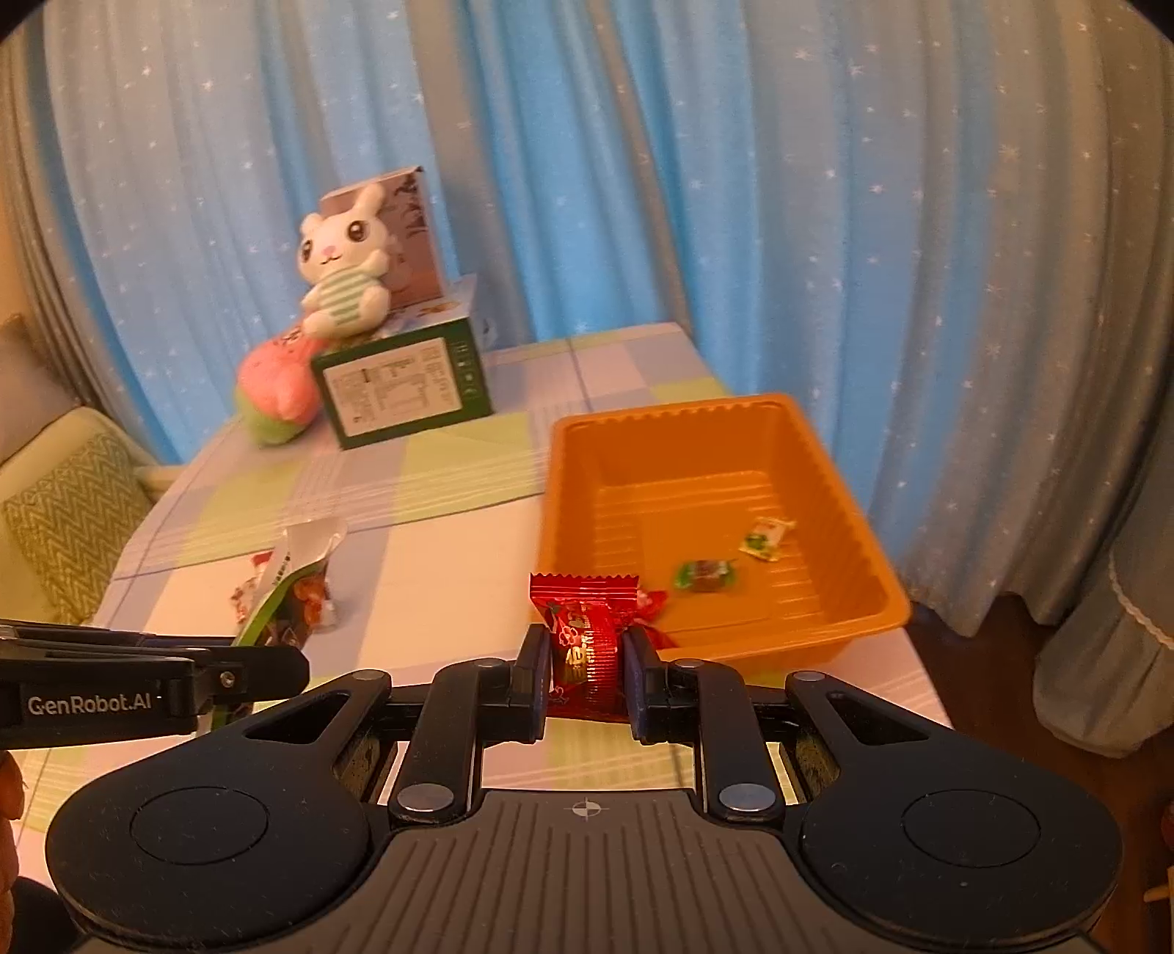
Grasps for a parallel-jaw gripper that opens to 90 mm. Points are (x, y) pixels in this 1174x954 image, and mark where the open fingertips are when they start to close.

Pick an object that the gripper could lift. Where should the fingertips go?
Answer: [[692, 554], [710, 616]]

